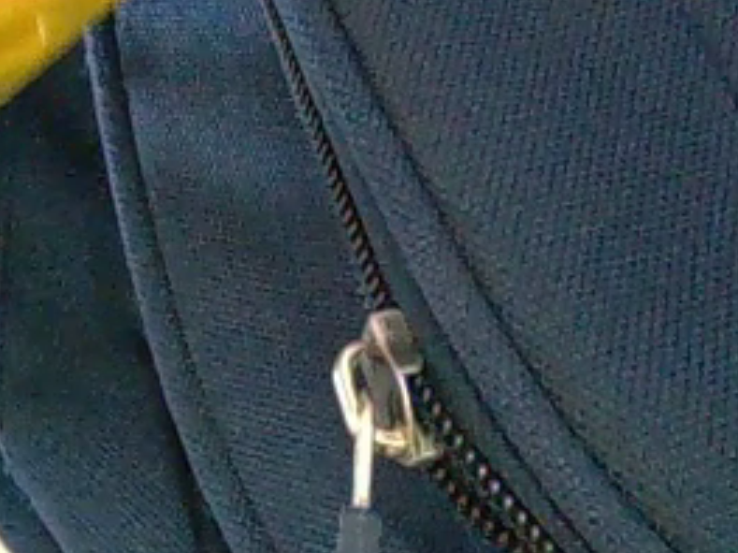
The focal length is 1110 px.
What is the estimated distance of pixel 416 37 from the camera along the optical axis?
0.11 meters

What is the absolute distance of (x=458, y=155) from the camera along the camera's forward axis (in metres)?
0.11

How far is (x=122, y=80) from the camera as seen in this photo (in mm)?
151

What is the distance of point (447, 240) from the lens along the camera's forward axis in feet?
0.36

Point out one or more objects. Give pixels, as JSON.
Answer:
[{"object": "silver slider", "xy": [388, 385]}]

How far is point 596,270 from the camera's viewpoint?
107 mm

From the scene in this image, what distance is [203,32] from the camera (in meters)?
0.15

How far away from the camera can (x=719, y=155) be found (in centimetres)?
11.0
